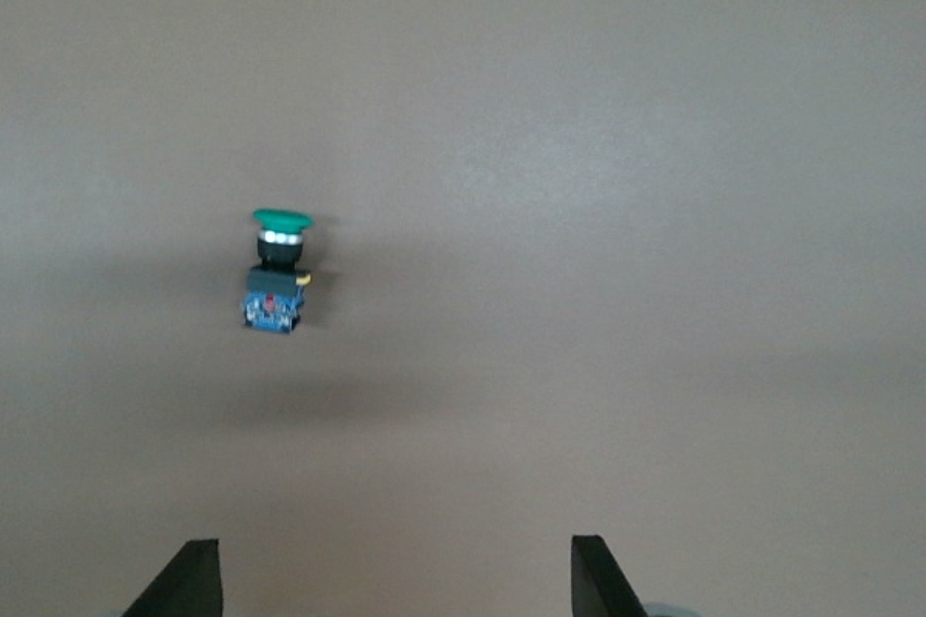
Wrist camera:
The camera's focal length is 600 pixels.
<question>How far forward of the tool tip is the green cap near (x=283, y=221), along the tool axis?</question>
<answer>Around 23.1 centimetres forward.</answer>
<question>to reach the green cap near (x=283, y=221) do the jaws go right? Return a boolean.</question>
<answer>False</answer>
